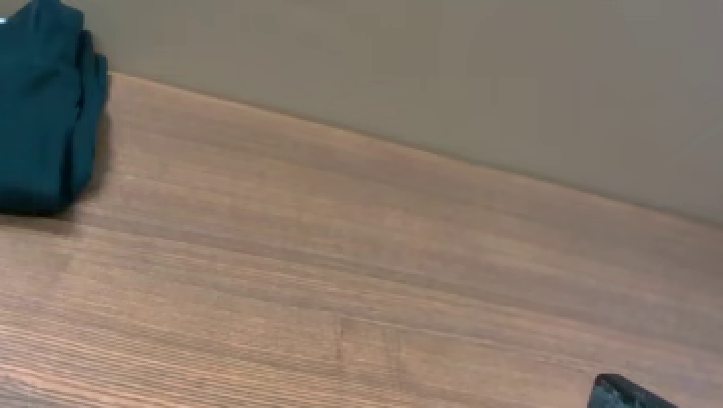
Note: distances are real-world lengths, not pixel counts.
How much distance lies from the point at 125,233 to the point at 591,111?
46.6 cm

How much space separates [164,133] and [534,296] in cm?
31.3

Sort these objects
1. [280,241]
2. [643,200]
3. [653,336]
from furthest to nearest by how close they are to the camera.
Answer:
[643,200]
[653,336]
[280,241]

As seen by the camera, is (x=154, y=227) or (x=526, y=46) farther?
(x=526, y=46)

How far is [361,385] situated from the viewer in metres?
0.352

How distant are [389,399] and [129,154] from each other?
0.261 metres

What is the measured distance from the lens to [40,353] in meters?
0.292

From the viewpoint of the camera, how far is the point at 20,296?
1.035ft

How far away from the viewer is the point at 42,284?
327 millimetres

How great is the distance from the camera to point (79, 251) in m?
0.359

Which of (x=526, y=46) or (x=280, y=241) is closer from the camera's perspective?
(x=280, y=241)

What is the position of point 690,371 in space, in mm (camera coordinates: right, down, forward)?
(226, 116, 477)

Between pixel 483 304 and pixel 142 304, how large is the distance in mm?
234

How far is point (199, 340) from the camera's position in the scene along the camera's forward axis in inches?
13.25

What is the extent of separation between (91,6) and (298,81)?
19.8cm

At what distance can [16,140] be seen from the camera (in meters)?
0.377

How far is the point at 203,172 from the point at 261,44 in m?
0.157

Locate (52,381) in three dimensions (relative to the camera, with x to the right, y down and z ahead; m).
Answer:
(-0.142, 0.082, 0.281)

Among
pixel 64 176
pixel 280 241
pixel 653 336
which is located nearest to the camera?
pixel 64 176

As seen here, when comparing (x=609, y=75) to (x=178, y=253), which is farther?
(x=609, y=75)

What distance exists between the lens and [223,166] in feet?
1.629

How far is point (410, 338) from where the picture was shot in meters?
0.401

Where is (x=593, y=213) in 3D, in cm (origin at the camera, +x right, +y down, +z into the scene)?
(22.5, 0.9, 65.9)
